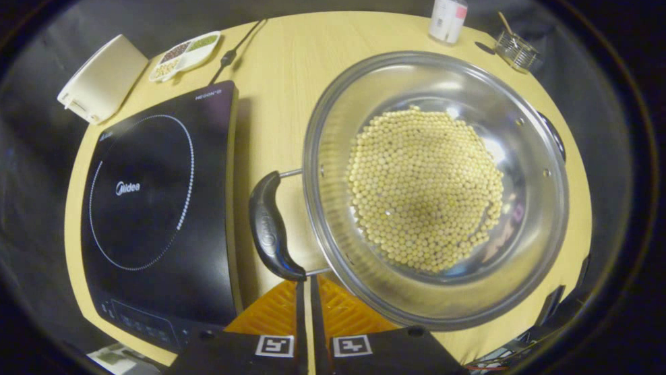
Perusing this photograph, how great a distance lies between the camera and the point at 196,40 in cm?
29.5

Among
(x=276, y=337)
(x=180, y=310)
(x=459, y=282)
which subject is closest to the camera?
(x=276, y=337)

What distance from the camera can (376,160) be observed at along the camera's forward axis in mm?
218

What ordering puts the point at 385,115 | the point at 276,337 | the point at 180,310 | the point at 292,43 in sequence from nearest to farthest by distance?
the point at 276,337 → the point at 180,310 → the point at 385,115 → the point at 292,43

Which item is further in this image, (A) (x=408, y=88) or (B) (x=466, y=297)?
(A) (x=408, y=88)

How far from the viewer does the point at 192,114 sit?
0.600 feet

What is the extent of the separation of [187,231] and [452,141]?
0.973 ft

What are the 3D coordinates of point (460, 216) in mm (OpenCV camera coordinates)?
(136, 34, 199)

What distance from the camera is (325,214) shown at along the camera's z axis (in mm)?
138

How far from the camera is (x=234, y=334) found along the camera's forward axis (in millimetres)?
60

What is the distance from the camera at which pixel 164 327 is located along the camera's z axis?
11.9 centimetres

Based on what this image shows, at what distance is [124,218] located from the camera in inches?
5.81

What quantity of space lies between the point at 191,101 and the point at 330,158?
0.586 feet

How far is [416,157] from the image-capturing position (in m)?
0.219

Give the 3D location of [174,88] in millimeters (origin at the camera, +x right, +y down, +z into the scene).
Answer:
(-272, -202, 266)

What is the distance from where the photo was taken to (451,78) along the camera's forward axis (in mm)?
191

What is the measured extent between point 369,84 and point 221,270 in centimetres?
23.3

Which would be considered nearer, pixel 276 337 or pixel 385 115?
pixel 276 337

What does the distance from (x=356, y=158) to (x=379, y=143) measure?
0.111 ft

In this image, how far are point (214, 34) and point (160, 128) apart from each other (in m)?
0.331

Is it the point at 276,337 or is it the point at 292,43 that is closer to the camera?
the point at 276,337

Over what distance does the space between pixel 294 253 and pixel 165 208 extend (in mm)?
136

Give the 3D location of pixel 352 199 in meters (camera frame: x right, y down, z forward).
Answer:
(0.019, 0.013, 0.205)
